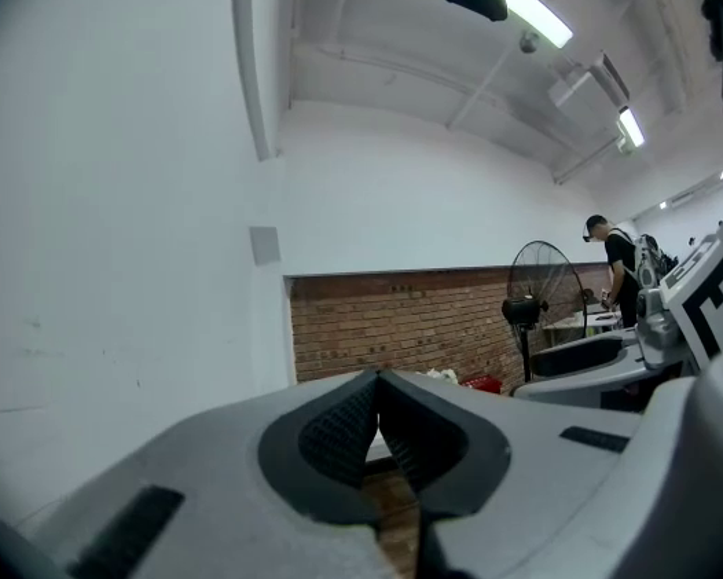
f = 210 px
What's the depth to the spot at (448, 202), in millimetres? 1608mm
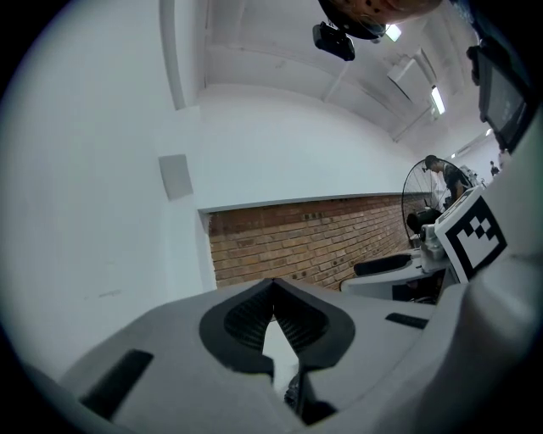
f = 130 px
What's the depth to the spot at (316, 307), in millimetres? 61mm
